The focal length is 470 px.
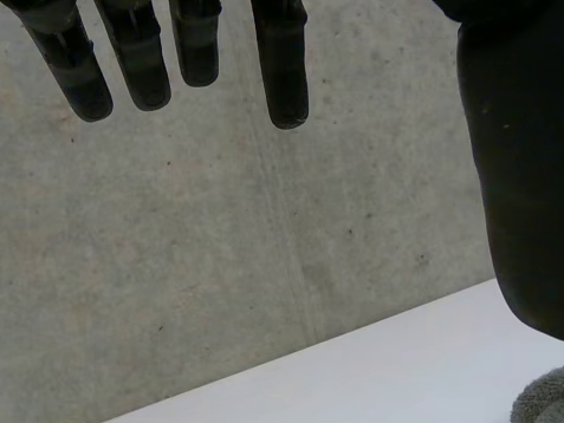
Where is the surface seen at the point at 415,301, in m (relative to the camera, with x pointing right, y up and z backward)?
(0.219, -0.149, -0.753)

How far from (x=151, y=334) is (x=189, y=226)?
0.160 meters

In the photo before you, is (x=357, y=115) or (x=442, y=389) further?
(x=357, y=115)

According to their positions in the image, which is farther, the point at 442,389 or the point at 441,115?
the point at 441,115

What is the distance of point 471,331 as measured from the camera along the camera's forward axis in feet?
2.062

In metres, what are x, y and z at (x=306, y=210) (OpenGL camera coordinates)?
(0.037, 0.000, -0.695)

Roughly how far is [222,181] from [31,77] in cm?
27.1

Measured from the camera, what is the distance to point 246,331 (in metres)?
0.677

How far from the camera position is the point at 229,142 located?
2.159ft

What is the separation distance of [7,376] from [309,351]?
0.408m

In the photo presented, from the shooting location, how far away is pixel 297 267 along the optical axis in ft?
2.281

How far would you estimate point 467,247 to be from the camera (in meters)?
0.778

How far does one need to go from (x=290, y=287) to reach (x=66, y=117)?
1.257 ft

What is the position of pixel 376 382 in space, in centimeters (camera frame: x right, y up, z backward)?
(11.6, -21.0, -55.7)

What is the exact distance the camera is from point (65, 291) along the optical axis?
1.989ft

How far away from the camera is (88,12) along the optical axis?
23.70 inches

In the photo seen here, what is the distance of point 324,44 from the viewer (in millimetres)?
691

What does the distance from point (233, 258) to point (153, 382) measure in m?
0.208

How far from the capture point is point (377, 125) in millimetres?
721

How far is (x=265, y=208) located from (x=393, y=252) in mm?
222
